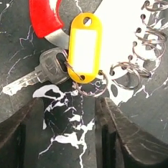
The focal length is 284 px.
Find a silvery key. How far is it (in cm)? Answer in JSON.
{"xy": [33, 78], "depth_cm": 20.2}
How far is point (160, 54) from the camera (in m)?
0.208
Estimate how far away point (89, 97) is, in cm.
20.8
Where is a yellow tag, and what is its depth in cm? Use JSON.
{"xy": [84, 47], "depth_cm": 19.1}
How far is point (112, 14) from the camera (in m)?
0.200
